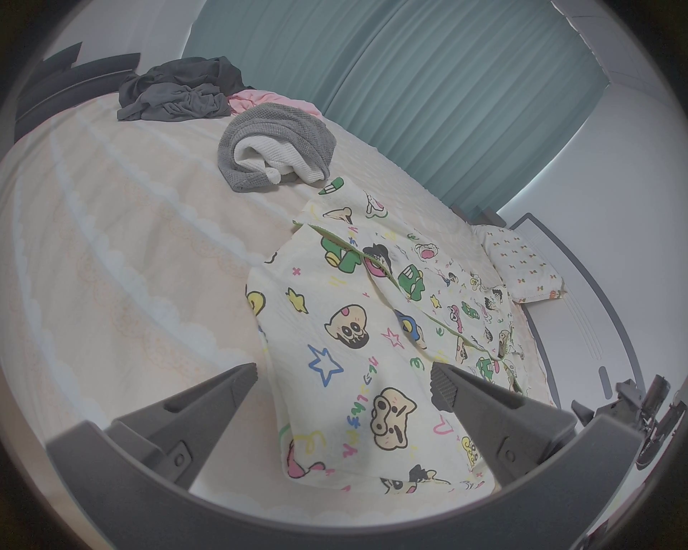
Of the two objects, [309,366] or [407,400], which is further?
[407,400]

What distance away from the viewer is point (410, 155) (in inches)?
48.86

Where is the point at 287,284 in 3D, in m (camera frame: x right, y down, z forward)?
(-0.043, 0.007, 0.139)

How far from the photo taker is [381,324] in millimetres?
181

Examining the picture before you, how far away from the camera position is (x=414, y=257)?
276 mm

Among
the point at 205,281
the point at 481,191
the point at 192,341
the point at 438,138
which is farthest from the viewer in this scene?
the point at 481,191

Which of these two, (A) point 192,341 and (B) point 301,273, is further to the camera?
(B) point 301,273

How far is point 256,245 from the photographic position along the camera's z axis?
15.6 cm

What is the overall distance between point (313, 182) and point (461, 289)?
33.5 centimetres

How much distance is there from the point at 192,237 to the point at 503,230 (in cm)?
156.0

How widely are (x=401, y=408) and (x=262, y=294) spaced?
0.14m

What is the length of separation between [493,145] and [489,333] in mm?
1612

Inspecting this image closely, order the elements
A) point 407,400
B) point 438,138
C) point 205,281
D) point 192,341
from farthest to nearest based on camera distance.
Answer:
point 438,138 → point 407,400 → point 205,281 → point 192,341

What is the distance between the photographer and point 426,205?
69.8cm

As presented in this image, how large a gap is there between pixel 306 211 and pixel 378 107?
4.750ft

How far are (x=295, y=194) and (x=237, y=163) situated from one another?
8.4 cm

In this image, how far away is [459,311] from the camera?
0.914ft

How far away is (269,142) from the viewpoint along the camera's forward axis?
178 mm

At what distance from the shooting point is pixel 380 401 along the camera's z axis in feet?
0.41

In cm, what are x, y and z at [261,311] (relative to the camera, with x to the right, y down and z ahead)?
(-4.9, 2.2, 10.4)

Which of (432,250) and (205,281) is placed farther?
(432,250)

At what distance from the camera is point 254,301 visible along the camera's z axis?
10.7 cm

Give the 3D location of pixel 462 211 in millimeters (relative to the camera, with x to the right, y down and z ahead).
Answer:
(1112, -592, 1495)
